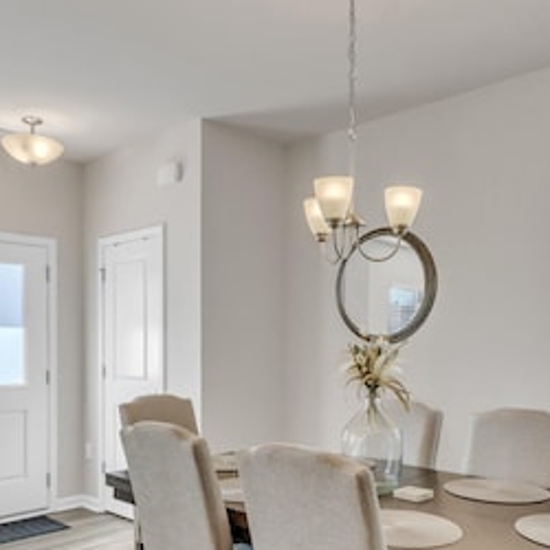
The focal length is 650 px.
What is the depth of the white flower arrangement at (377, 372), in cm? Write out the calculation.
Endpoints: (377, 336), (377, 400)
Real size ≈ 23.2 cm
Size in pixels = 400 - 336 = 64 px
Depth = focal length · real size / size in pixels = 650 · 23.2 / 64 = 235.6 cm
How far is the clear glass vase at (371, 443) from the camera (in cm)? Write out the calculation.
Endpoints: (353, 414), (399, 484)
Real size ≈ 31.2 cm
Size in pixels = √((399 - 353)² + (484 - 414)²) = 84 px
Depth = focal length · real size / size in pixels = 650 · 31.2 / 84 = 241.4 cm
